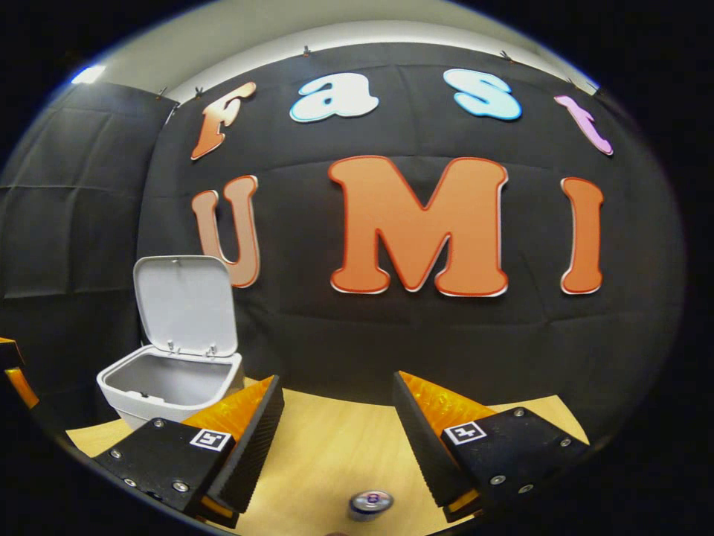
What's the distance to the wooden table at pixel [335, 447] from the camera position?
Answer: 38.2 cm
Which is at a greater distance from the camera, pixel [219, 426] or pixel [466, 293]?
Answer: pixel [466, 293]
does pixel [385, 187] exceed 30 cm in distance from the camera
Answer: yes
Tell me the distance between pixel [457, 339] and the wooden table at pixel [335, 447].
Answer: 38.3 cm
what depth is the bin at pixel [167, 391] at
Answer: 29.5 cm
